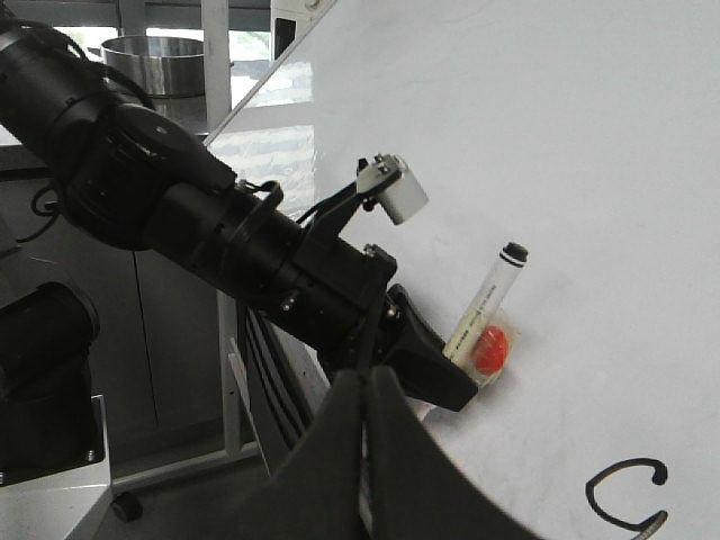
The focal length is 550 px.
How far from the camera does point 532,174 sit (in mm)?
419

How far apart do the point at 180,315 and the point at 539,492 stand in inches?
38.29

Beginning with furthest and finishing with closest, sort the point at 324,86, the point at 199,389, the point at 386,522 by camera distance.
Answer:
1. the point at 199,389
2. the point at 324,86
3. the point at 386,522

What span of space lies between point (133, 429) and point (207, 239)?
1161 mm

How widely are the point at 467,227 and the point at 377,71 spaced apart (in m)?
0.276

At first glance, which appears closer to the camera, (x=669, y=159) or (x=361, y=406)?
(x=361, y=406)

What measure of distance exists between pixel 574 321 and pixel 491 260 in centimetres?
8.3

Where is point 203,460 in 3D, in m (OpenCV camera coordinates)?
(-0.388, 0.487, 1.335)

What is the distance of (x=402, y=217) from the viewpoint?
28.6cm

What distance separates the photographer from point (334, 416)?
0.091 m

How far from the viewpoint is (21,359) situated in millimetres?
420

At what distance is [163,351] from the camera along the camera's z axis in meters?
1.186

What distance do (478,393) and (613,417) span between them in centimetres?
8.5

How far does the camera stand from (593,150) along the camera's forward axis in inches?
15.48

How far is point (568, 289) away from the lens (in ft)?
1.176

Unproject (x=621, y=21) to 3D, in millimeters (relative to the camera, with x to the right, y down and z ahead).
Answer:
(194, -178, 419)

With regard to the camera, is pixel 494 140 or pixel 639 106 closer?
pixel 639 106

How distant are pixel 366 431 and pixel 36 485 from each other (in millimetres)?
501

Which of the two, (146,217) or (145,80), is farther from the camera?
(145,80)

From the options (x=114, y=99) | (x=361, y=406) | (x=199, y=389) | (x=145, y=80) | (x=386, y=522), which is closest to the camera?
(x=386, y=522)

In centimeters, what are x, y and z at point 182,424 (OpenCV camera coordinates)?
(-43.1, 39.5, 131.7)

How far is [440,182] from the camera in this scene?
48.1 cm

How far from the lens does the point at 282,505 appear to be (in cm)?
6.8
